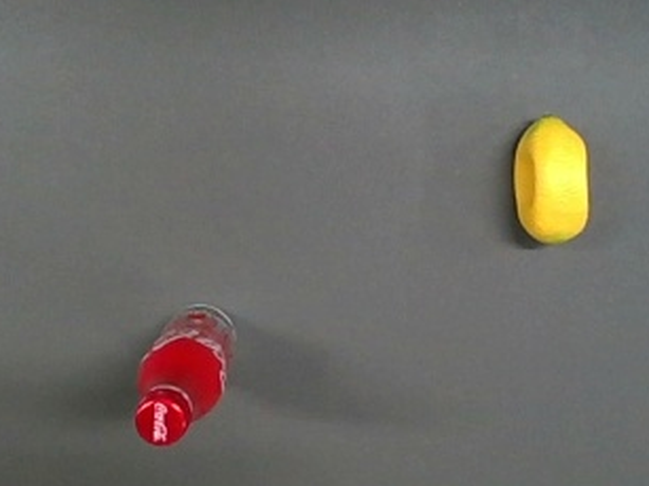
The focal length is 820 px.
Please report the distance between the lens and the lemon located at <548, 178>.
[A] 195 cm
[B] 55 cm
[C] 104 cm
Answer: B
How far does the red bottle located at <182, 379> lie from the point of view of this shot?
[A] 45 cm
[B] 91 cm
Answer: A
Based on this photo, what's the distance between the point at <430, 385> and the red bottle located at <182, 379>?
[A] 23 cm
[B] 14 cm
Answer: A
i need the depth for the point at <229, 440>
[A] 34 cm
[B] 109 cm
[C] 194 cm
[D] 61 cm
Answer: D
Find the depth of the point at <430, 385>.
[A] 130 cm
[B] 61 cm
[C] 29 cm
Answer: B
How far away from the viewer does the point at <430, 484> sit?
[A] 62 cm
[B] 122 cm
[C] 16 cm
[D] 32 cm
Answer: A
